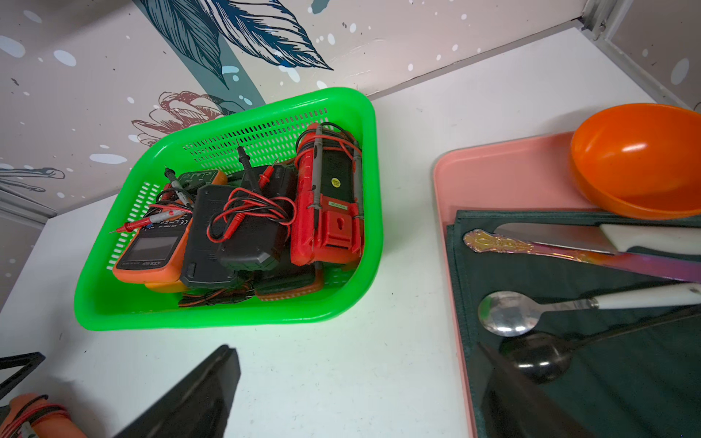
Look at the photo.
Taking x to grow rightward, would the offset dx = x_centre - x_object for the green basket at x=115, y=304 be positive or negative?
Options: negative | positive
positive

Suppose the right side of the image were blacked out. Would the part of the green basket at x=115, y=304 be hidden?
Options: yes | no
no

